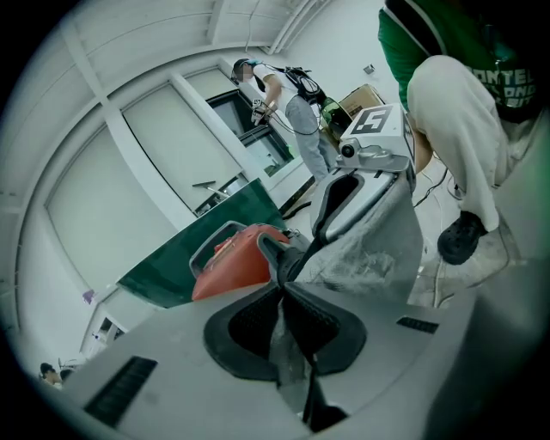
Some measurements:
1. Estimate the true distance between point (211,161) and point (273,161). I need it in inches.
37.3 in
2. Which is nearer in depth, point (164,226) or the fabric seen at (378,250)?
the fabric seen at (378,250)
